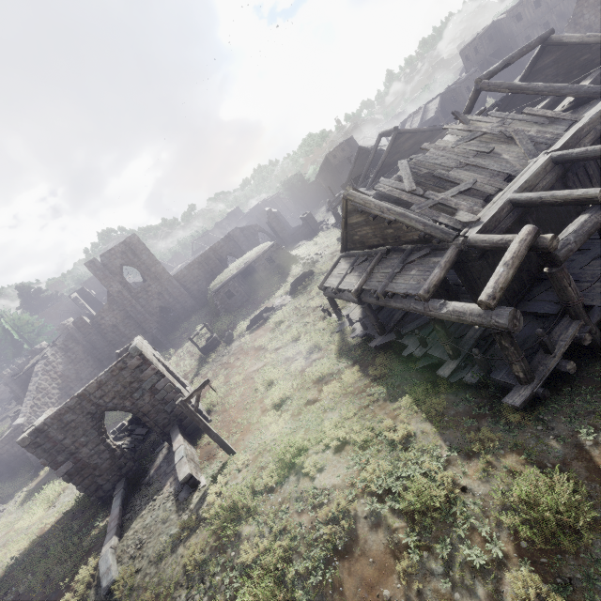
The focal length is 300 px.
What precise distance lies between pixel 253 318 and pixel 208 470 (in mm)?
13581

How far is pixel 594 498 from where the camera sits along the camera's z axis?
586 cm

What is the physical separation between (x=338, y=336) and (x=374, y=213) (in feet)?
24.4

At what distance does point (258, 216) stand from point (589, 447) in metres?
52.3

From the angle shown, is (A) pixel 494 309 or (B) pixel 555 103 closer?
(A) pixel 494 309

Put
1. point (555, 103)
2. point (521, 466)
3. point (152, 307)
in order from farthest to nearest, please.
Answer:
point (152, 307) > point (555, 103) > point (521, 466)

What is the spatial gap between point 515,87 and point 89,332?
38645 millimetres

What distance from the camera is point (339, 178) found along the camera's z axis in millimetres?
78188

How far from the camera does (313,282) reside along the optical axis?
2603 centimetres

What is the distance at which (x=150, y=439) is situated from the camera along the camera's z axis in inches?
735

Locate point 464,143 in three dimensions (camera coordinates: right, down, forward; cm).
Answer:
(705, -676, 1292)

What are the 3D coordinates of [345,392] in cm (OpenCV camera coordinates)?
(191, 391, 1284)

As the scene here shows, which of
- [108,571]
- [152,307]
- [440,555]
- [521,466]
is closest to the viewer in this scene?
[440,555]

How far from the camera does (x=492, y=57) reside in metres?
40.0

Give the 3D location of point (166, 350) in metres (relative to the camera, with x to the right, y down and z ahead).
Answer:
(-13.17, 4.95, 29.58)

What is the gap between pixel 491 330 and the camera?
8.00m

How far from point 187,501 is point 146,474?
5.48 m

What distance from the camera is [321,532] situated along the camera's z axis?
301 inches

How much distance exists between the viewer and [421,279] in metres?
10.6

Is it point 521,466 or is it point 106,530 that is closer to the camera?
point 521,466

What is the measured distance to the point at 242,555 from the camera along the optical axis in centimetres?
825

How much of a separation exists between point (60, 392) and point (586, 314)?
3540 centimetres

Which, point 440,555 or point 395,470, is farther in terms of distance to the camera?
point 395,470
